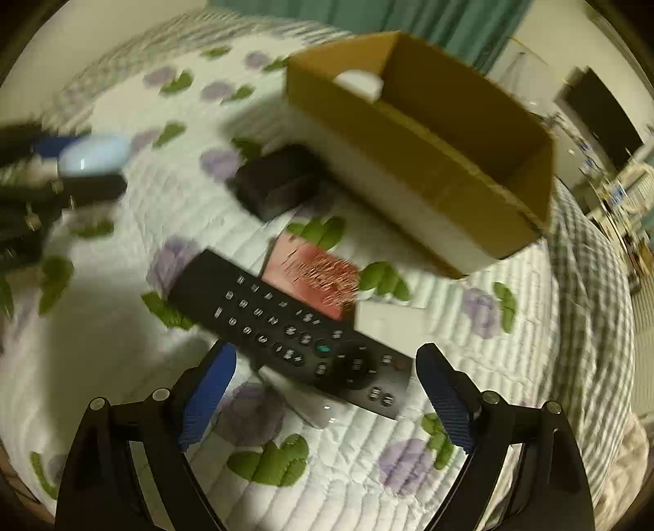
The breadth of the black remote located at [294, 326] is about 4.0cm.
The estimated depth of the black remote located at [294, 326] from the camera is 13.3cm.
